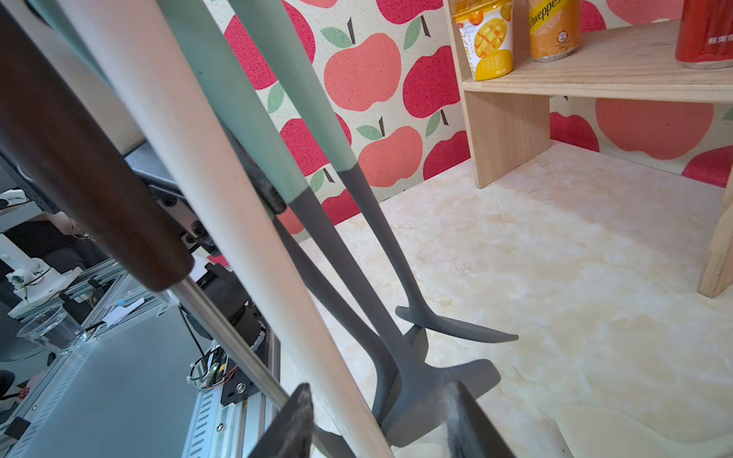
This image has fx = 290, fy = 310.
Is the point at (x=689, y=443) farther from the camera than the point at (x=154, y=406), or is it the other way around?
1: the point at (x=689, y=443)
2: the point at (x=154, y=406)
2
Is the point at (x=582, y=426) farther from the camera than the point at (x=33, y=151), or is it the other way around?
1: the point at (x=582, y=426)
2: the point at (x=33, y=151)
1
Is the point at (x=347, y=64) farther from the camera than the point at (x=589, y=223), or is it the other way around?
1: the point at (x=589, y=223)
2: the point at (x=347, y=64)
2
